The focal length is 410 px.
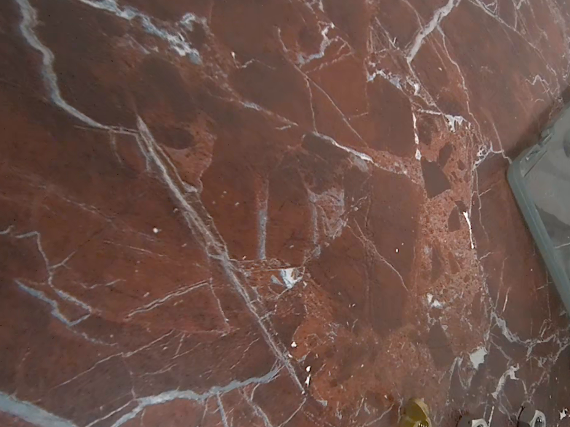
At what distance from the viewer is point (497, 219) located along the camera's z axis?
31.4cm

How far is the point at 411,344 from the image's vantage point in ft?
0.840

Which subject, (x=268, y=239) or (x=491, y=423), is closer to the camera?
(x=268, y=239)

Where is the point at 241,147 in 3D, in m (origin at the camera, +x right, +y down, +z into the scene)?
(-0.019, -0.028, 0.211)

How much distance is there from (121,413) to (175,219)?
78 millimetres

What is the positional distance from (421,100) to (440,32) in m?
0.053

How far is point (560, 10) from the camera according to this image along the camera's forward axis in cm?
39.0

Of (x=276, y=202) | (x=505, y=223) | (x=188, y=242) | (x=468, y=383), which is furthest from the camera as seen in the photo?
(x=505, y=223)

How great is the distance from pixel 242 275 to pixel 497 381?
0.235 m

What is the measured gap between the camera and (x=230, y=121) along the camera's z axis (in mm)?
210

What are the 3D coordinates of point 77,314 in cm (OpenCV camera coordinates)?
(-7.7, 3.7, 17.1)

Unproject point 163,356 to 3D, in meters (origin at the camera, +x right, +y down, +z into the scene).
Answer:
(-0.051, 0.058, 0.184)

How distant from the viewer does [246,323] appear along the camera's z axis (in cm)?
20.3

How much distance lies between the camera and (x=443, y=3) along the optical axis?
29.7cm

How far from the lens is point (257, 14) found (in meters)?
0.223

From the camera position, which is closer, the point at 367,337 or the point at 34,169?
the point at 34,169

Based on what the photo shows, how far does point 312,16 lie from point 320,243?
0.378 ft

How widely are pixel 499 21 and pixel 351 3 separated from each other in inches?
6.28

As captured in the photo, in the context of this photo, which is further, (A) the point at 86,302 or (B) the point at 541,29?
(B) the point at 541,29

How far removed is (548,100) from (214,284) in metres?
0.353

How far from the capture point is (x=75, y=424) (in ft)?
0.545

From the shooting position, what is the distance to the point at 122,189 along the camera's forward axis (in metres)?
0.185

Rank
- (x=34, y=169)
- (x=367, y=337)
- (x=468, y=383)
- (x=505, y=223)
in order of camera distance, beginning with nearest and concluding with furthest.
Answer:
(x=34, y=169) < (x=367, y=337) < (x=468, y=383) < (x=505, y=223)
